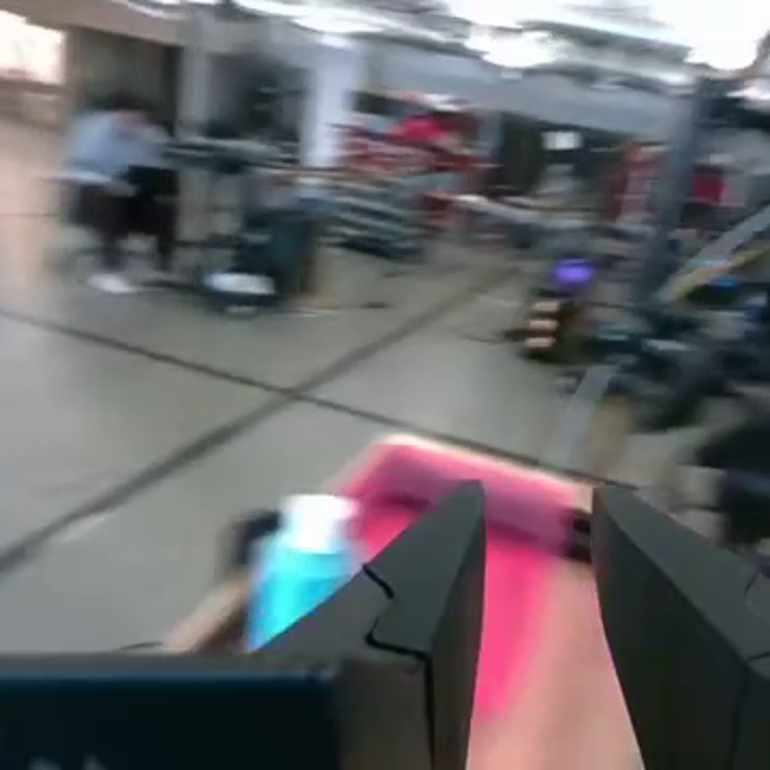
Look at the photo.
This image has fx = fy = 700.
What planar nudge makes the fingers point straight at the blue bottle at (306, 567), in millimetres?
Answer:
98 mm to the left / 152 mm down.
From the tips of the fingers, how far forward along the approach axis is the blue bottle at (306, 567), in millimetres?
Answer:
About 207 mm.
